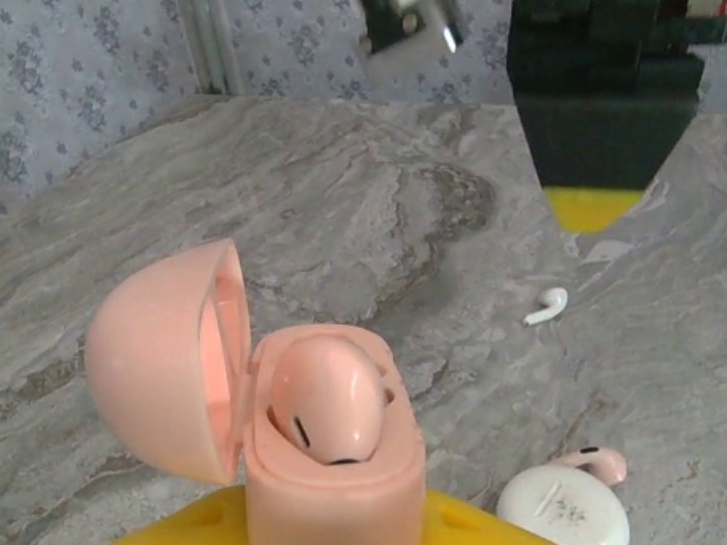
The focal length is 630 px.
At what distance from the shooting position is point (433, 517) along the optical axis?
7.7cm

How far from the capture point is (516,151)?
21.28 inches

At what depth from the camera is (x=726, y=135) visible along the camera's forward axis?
0.524 meters

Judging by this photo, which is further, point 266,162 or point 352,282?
point 266,162

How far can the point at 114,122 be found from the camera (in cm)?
69.0

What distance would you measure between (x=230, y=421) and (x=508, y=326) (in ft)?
1.026

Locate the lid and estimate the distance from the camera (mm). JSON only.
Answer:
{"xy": [166, 368], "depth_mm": 64}

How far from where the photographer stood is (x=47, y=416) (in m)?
0.341

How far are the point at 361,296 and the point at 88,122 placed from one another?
42.7cm

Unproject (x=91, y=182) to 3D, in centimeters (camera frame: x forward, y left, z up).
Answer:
(58.7, 26.1, 8.6)

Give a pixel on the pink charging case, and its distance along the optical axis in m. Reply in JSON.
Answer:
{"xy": [329, 520], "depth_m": 0.060}

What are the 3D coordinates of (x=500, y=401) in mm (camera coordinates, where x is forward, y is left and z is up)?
(320, -69, -66)

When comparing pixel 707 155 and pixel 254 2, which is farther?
pixel 254 2

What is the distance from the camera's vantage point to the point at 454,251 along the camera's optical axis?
0.431 m

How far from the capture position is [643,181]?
0.765 feet

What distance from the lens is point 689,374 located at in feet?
1.057

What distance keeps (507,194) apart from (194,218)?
24.9cm

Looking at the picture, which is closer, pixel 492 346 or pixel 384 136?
pixel 492 346

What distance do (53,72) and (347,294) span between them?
422mm
